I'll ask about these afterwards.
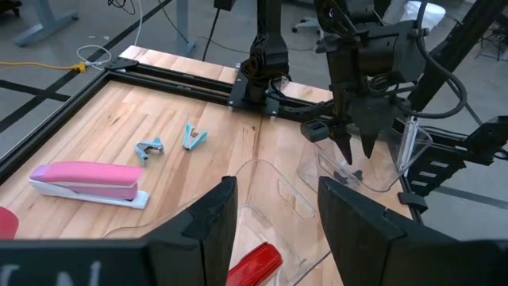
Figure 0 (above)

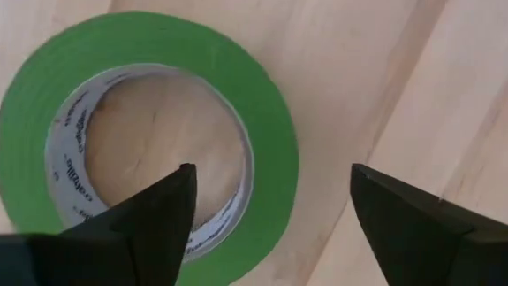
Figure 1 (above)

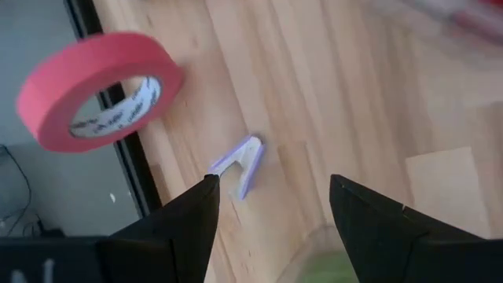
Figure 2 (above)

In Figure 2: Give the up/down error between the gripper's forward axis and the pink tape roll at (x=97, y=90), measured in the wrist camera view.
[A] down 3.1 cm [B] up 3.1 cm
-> [B]
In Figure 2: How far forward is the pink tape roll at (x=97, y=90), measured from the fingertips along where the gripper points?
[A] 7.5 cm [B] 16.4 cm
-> [A]
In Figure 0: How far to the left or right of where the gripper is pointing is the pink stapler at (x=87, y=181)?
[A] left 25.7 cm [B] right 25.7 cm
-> [A]
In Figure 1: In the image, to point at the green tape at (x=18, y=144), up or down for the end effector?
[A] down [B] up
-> [B]
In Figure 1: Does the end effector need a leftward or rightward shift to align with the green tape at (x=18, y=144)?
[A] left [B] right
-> [A]
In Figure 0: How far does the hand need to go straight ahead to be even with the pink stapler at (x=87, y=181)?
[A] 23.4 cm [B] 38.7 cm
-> [A]
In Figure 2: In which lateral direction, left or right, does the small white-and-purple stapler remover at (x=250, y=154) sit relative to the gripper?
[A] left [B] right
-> [A]
